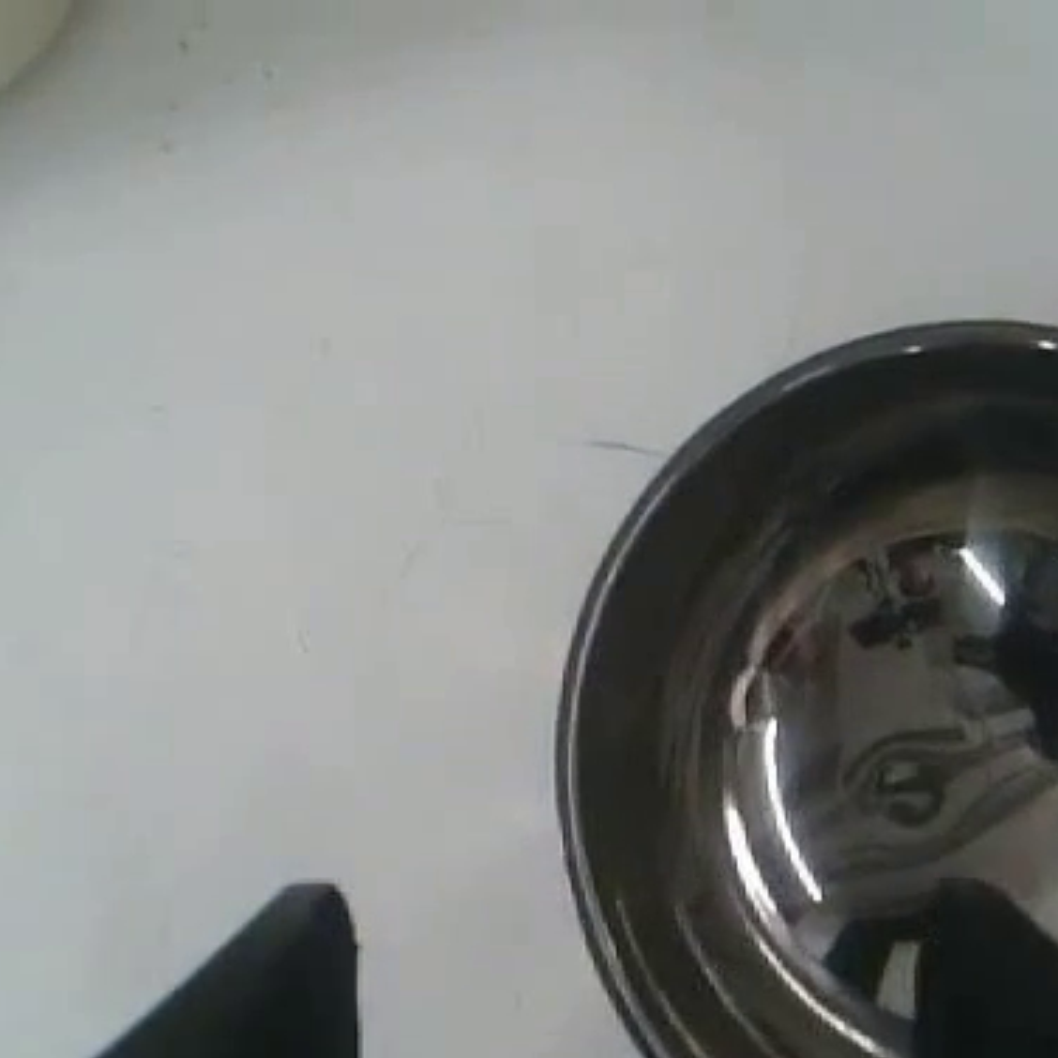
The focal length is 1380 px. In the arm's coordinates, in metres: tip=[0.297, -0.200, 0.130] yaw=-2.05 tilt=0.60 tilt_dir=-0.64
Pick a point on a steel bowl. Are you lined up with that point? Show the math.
Steel bowl: pixel (1005, 733)
Going straight down, the gripper lands at: (584, 968)
Offset right in the image ~ 0.060 m
Offset up in the image ~ 0.031 m
Image right, in the arm's axes = (cos(yaw), sin(yaw)) = (cos(-2.05), sin(-2.05)) = (-0.461, -0.887)
Image up, in the arm's axes = (-sin(yaw), cos(yaw)) = (0.887, -0.461)
Move = offset right * image right + offset up * image up = 0.060 * (-0.461, -0.887) + 0.031 * (0.887, -0.461) = (0.000, -0.068) m
Target = tip + move = (0.297, -0.200) + (0.000, -0.068) = (0.297, -0.268) m
Distance to move = sqrt(0.000**2 + (-0.068)**2) = 0.068 m
Lined up (within 0.02 m)? 0.068 >= 0.02, so no
